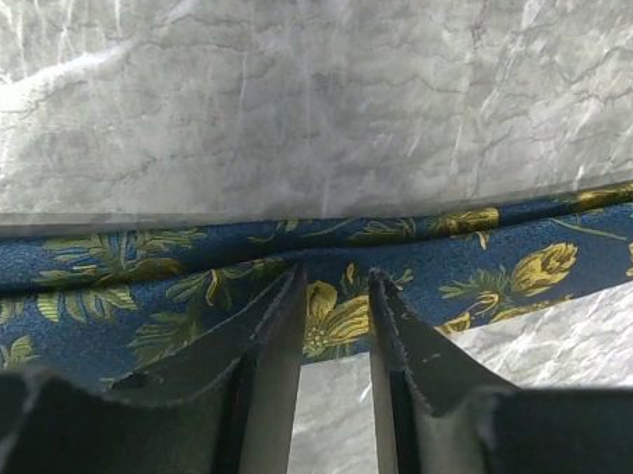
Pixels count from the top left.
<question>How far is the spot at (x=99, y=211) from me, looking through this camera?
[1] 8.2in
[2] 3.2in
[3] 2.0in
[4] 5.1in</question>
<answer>4</answer>
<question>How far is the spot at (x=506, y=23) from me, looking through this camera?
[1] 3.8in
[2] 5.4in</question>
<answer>2</answer>
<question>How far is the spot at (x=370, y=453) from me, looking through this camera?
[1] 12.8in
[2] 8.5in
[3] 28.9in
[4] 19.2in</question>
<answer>2</answer>
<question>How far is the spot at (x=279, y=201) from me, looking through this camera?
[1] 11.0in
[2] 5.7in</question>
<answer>2</answer>
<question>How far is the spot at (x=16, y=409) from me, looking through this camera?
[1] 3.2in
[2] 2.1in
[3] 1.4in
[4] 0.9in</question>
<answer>3</answer>
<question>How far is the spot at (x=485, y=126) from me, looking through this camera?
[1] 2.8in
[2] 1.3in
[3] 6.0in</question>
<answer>3</answer>
